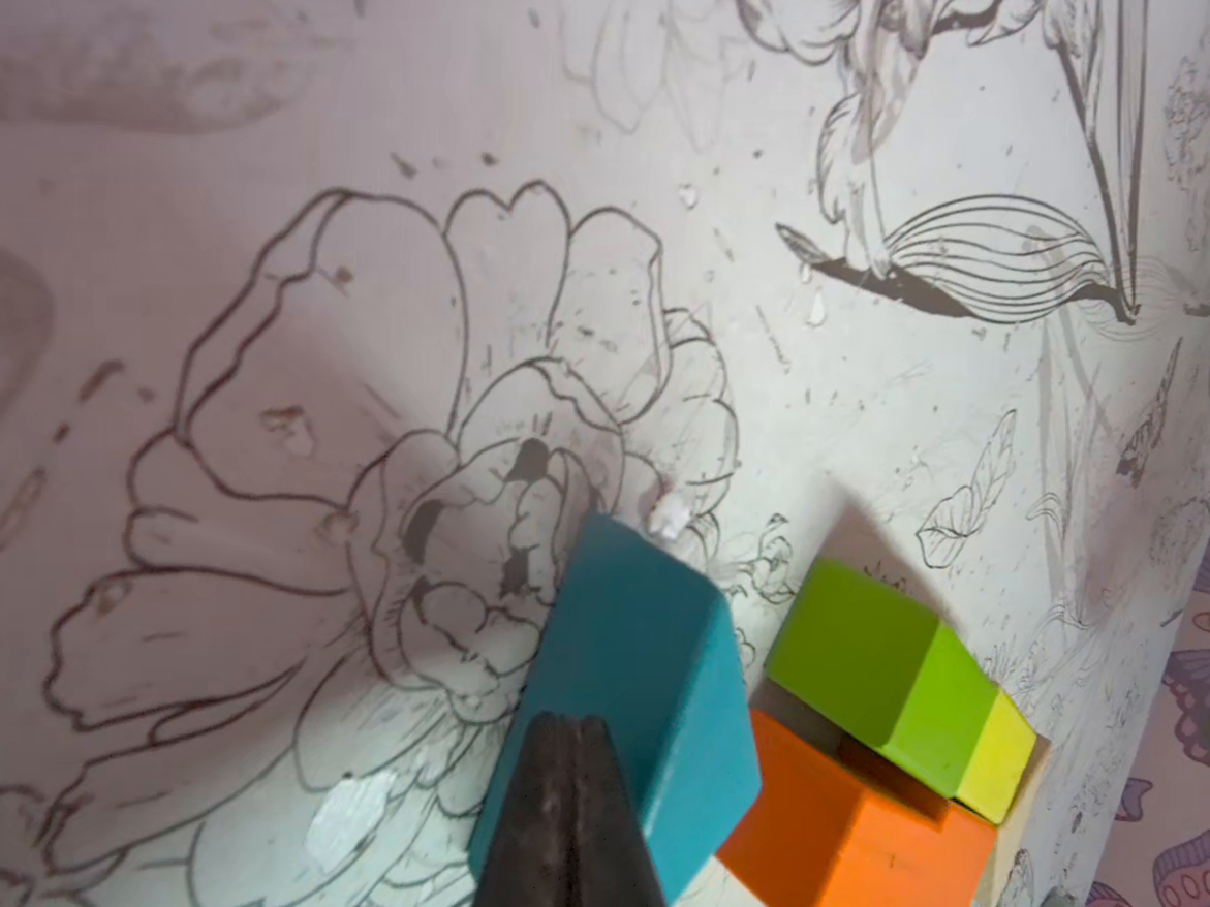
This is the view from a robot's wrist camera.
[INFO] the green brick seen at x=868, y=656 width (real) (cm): 3
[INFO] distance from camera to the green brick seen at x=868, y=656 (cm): 15
